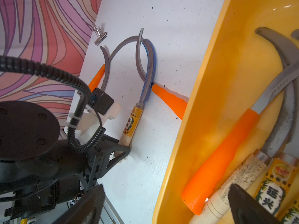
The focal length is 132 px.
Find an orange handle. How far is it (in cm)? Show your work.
Location: (219, 162)
Edges: (188, 207), (249, 108)
Size in the image = sqrt((249 - 188)^2 + (207 - 108)^2) = 116 px
True size: about 14.4 cm
Distance = focal length * true size / size in the image = 132 * 14.4 / 116 = 16.4 cm
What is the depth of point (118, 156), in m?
0.284
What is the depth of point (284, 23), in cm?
16.9
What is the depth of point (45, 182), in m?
0.189
